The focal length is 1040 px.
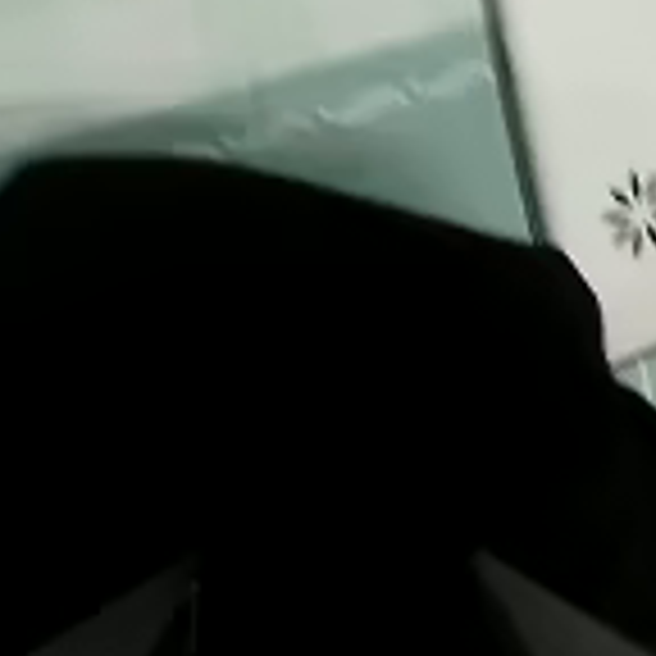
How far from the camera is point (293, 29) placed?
1.220ft

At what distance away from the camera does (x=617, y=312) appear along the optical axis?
1.388 ft

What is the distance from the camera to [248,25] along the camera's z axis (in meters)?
0.367

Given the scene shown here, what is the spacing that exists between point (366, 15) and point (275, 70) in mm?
40

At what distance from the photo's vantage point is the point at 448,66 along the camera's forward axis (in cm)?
39.3

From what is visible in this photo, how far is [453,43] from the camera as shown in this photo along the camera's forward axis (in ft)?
1.288

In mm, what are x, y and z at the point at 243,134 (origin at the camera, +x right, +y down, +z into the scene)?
(-30, -68, 370)

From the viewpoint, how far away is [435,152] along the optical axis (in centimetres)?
39.4

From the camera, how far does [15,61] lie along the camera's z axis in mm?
349

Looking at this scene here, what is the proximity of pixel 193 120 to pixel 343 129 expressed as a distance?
55 millimetres

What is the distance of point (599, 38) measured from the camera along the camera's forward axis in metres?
0.413

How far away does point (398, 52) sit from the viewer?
38.6 centimetres

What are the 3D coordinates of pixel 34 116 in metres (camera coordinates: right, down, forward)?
(-0.098, -0.071, 0.352)

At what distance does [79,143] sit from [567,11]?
0.631ft

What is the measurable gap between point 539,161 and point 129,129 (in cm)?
15.8

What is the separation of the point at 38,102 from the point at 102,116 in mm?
21

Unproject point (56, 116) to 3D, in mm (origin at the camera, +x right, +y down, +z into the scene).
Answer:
(-91, -71, 355)

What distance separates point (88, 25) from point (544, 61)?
0.560 feet
